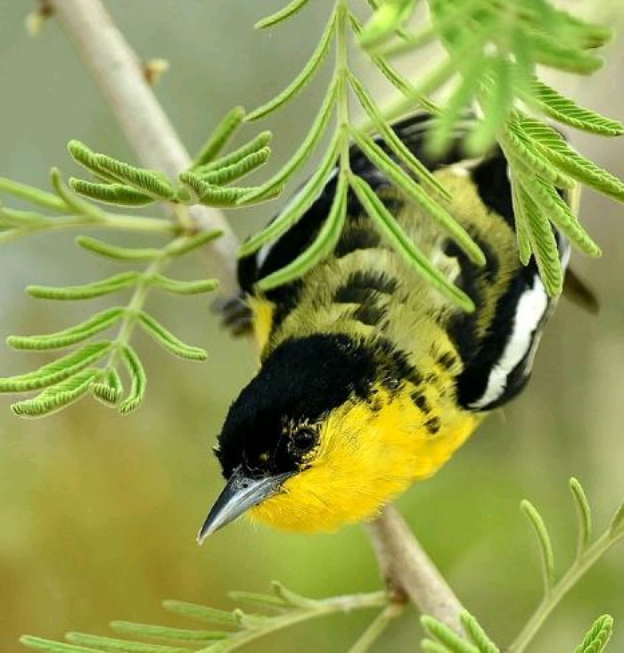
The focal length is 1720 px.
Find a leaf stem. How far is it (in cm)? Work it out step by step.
Position in the image: (142, 298)
Edge pixels: (106, 366), (181, 235)
Size in the image = √((181 − 106)² + (366 − 235)²) = 151 px
Real size ≈ 1.8 cm
Distance from the camera = focal length × real size ÷ size in the image = 1720 × 1.8 ÷ 151 = 20.5 cm
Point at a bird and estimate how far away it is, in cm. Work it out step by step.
Position in the image: (376, 349)
Edge pixels: (201, 538), (508, 170)
Size in the image = √((508 − 201)² + (538 − 170)²) = 479 px
Real size ≈ 7.1 cm
Distance from the camera = focal length × real size ÷ size in the image = 1720 × 7.1 ÷ 479 = 25.5 cm
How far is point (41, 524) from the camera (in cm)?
34.3
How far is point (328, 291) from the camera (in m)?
0.259
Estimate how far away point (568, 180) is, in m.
0.153
